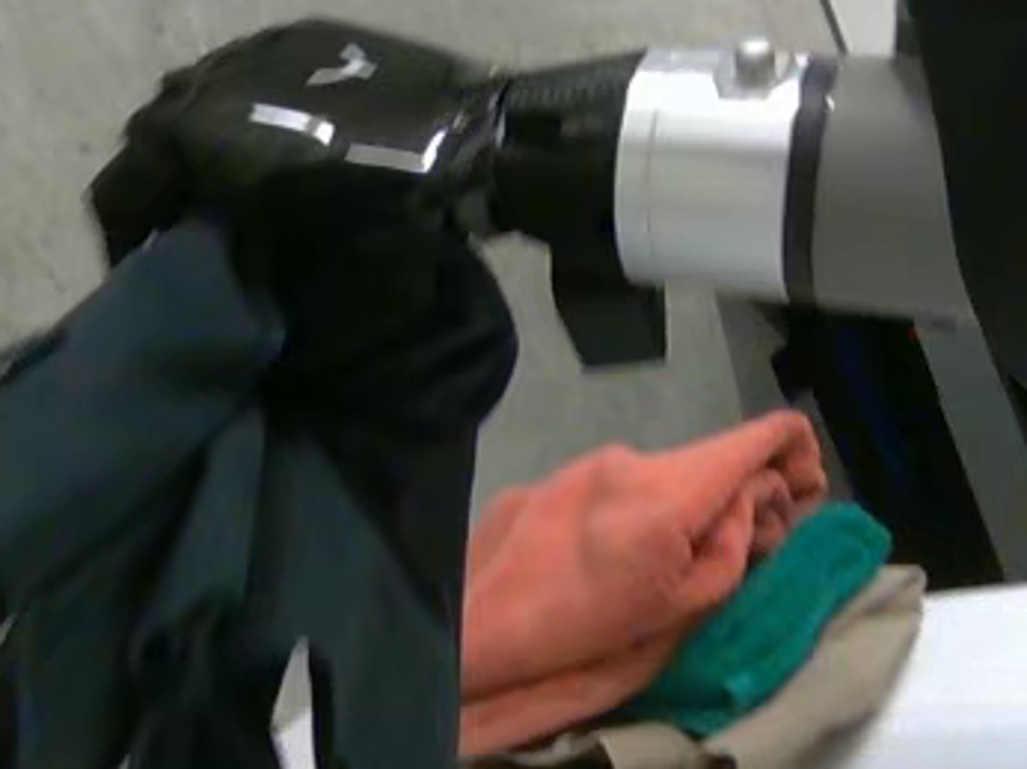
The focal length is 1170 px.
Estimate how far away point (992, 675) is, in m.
0.575
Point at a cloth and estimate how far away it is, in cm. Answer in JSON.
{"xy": [595, 565], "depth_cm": 58.1}
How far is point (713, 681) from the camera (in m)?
0.550
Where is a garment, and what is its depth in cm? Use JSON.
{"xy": [746, 648], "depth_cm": 55.9}
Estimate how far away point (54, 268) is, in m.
0.837
